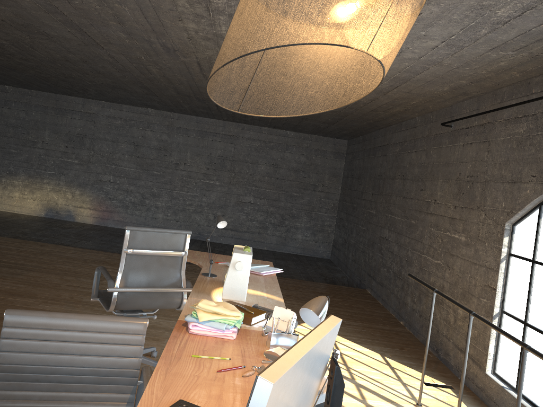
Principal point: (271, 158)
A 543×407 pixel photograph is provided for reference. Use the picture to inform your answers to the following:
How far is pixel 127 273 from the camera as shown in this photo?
2939 mm

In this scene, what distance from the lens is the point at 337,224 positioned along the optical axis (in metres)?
9.87

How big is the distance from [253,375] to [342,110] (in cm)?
507

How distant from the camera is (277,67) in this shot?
124cm

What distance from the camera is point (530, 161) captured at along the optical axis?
3.47 metres

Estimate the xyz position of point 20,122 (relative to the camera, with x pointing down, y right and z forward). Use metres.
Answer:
(-0.74, -5.26, 9.83)

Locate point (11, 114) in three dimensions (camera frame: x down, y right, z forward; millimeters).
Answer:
(-921, -5449, 9826)

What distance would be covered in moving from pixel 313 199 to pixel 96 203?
4584 millimetres

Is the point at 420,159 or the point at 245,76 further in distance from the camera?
the point at 420,159

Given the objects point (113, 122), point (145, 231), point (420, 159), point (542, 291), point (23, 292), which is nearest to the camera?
point (145, 231)

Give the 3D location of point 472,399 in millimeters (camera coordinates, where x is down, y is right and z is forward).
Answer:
(1857, 1541, 3593)

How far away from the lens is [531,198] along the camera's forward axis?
11.1 feet

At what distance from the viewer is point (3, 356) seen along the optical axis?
159 cm

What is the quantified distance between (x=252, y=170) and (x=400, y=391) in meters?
6.82

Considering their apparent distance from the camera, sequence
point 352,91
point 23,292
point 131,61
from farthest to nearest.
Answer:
point 131,61, point 23,292, point 352,91

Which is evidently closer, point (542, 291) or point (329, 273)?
point (329, 273)

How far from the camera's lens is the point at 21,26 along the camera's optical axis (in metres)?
4.49

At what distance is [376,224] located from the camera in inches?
278

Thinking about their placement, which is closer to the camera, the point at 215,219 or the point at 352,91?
the point at 352,91

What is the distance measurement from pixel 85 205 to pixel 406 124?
6869 mm

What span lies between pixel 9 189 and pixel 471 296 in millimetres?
9212

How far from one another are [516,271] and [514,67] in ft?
79.8

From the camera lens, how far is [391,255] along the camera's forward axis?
622 cm
